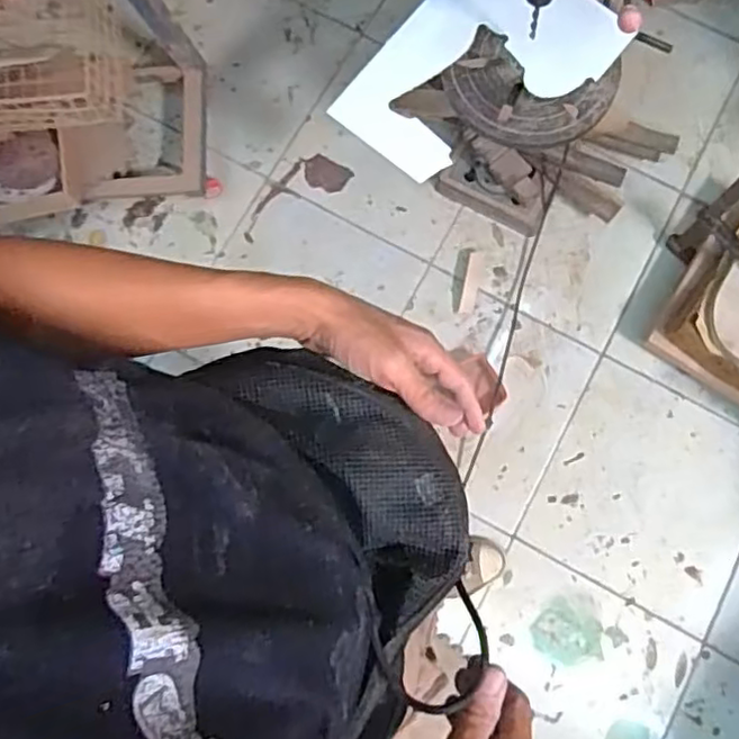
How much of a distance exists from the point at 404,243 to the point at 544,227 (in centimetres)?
30.0

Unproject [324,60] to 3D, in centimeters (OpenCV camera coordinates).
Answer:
(-9.9, -70.1, 155.7)

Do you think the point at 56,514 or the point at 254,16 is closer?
the point at 56,514

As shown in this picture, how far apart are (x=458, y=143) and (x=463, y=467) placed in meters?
0.677

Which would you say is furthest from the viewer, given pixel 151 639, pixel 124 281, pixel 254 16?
pixel 254 16

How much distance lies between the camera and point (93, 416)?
27.4 cm

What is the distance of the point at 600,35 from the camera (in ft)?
3.359

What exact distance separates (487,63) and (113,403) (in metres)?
0.964

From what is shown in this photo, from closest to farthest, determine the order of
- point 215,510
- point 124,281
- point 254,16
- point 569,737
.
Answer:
point 215,510 < point 124,281 < point 569,737 < point 254,16

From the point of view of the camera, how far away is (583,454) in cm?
139.0

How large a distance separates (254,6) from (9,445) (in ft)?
5.220

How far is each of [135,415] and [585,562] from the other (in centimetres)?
123.8

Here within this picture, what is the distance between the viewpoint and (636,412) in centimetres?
138.6

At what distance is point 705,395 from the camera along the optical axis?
135.8 centimetres

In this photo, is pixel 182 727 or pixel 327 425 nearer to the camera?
pixel 182 727

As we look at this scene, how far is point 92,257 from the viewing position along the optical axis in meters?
0.457

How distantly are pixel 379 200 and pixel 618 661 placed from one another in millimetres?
1014

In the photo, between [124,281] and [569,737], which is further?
[569,737]

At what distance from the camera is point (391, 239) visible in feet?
4.857

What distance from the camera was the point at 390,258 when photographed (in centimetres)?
148.2

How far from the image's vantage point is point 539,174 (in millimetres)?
1401

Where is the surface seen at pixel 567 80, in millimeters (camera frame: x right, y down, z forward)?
(311, -455, 1036)

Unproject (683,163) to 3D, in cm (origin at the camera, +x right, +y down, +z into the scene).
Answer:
(68.9, -45.1, 143.5)
